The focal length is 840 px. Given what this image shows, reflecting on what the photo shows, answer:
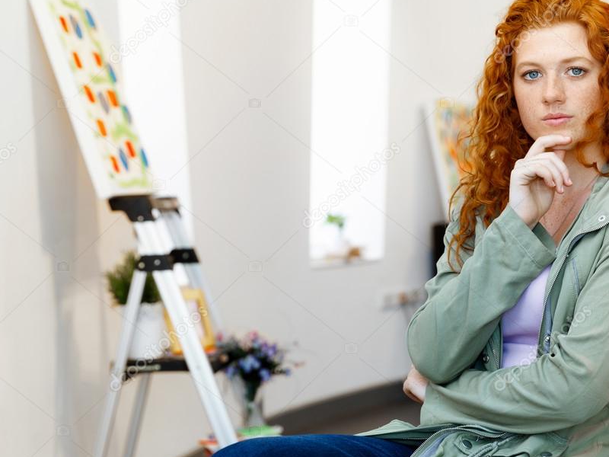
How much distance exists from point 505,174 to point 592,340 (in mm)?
487

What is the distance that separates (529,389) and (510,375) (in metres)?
0.06

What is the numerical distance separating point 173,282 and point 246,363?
0.53 meters

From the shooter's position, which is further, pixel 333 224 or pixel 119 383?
pixel 333 224

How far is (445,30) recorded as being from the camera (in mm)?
5225

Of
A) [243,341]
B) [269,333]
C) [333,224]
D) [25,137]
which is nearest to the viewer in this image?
[25,137]

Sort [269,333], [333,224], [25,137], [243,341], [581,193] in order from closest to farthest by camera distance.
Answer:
[581,193]
[25,137]
[243,341]
[269,333]
[333,224]

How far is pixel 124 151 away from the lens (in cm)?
267

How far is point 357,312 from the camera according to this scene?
15.8 ft

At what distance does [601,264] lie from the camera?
1.34 m

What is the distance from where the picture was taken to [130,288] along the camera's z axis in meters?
2.67

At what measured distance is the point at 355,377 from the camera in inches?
190

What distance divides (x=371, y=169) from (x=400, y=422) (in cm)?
348

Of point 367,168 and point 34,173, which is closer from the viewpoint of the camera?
point 34,173

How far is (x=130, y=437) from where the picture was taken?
2.87 meters

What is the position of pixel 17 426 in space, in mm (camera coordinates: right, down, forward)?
(-818, 563, 2404)

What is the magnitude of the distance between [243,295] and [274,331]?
349 millimetres

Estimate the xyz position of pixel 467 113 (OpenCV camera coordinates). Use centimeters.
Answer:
(106, -75, 546)

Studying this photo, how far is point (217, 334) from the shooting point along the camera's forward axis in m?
2.89

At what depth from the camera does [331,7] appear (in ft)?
15.7

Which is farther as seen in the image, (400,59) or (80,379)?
(400,59)

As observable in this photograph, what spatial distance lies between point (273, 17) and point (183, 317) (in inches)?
84.8

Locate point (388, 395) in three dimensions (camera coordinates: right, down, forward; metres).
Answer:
(0.50, 1.00, 5.03)
